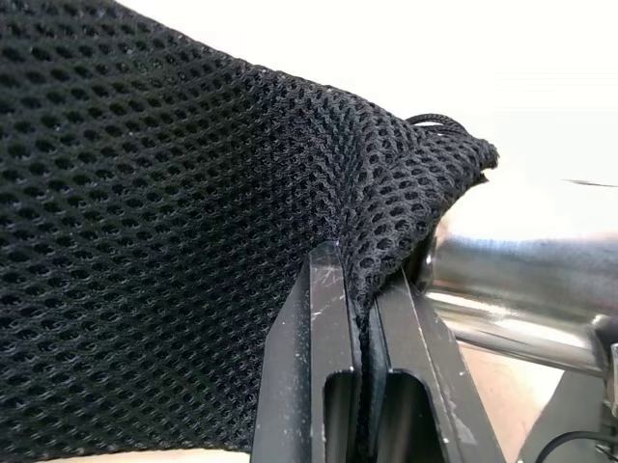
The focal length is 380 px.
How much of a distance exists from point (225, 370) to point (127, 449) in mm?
29

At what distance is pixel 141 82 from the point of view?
8.4 centimetres

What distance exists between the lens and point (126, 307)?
0.287 ft

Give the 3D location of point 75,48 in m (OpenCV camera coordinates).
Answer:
(-0.047, -0.037, 0.076)

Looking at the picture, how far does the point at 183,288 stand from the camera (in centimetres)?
9.4

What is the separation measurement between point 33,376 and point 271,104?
3.26 inches

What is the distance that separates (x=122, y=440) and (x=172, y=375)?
19 mm

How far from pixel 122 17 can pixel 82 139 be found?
0.027 meters

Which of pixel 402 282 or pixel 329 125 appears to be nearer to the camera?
pixel 402 282

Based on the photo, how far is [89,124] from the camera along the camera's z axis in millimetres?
78

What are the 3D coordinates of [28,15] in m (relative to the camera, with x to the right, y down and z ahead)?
(-0.054, -0.041, 0.072)

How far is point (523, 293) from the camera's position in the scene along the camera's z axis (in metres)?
0.080

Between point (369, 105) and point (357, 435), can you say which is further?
point (369, 105)

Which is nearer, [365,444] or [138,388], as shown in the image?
[365,444]

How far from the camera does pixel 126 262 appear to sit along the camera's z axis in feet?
0.282

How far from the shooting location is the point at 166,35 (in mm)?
86

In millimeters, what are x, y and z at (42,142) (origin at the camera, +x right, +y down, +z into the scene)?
(-53, -18, 74)

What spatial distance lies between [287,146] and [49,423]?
0.277 ft

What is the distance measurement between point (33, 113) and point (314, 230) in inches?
2.62

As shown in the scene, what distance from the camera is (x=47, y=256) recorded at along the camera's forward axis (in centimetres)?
7.8

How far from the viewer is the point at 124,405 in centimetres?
9.0
